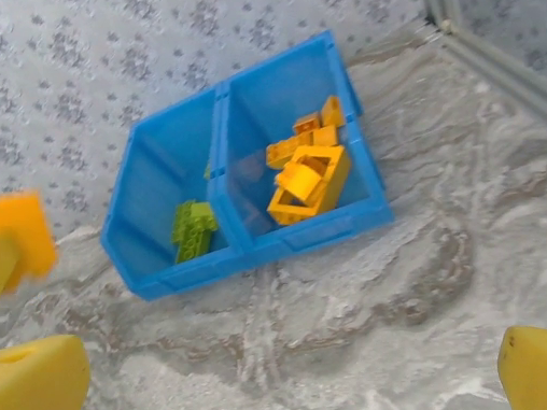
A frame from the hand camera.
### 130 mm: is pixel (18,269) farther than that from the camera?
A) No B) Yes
B

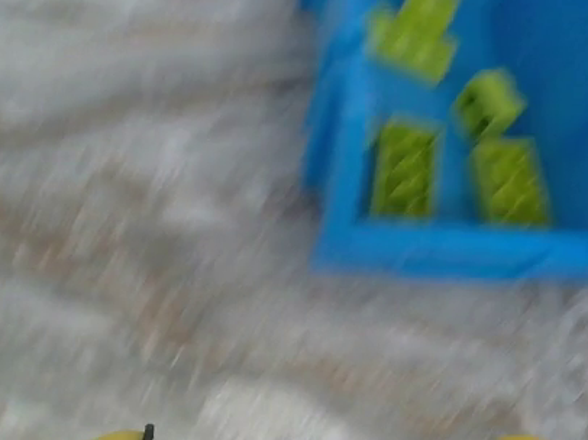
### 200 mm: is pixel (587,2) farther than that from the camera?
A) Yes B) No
A

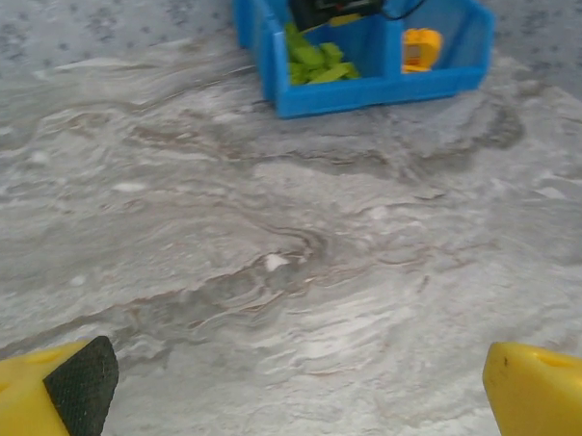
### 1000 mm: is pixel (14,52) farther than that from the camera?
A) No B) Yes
A

